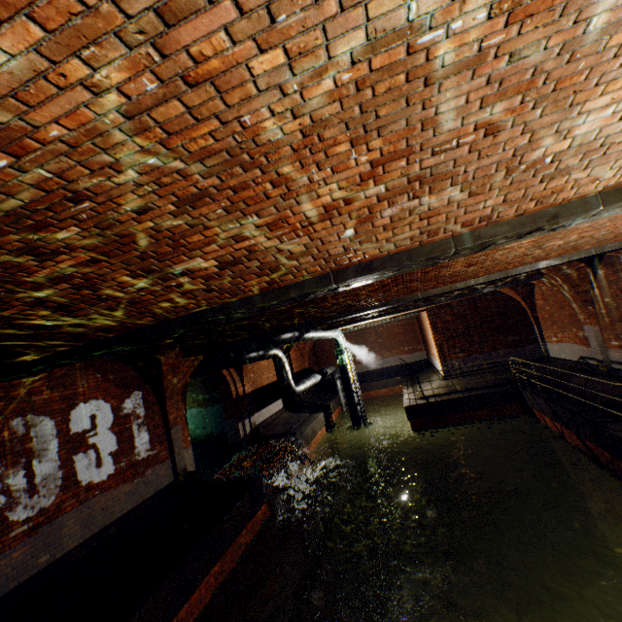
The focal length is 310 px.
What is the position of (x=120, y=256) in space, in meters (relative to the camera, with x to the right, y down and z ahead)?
(-1.52, -0.44, 2.49)

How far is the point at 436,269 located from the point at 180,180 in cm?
596

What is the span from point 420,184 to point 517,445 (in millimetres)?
15707

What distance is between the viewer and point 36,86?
3.58 ft

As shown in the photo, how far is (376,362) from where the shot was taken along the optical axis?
90.1 feet

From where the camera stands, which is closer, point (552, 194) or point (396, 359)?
point (552, 194)

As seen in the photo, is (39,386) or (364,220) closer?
(364,220)

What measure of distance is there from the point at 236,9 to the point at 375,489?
19954 mm

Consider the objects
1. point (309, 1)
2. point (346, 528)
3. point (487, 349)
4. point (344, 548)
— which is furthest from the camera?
point (487, 349)

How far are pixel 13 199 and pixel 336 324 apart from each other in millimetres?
12112

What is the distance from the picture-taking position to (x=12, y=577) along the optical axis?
563 centimetres

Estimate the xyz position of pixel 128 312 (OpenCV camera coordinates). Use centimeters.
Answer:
(-209, 2, 357)

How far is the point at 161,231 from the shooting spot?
227cm

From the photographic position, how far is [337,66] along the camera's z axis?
129 centimetres

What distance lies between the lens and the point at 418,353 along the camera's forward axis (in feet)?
87.1

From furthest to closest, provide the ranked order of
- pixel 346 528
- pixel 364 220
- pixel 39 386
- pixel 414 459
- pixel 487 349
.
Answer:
1. pixel 414 459
2. pixel 487 349
3. pixel 346 528
4. pixel 39 386
5. pixel 364 220

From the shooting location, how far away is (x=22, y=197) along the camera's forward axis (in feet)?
5.37

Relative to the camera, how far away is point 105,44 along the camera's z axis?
1.01 m

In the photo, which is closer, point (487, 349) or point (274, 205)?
point (274, 205)

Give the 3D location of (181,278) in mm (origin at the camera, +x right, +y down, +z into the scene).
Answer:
(-1263, -317, 3027)

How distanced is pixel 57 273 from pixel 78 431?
665 cm

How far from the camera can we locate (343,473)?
754 inches

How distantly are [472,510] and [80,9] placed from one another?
17548 mm
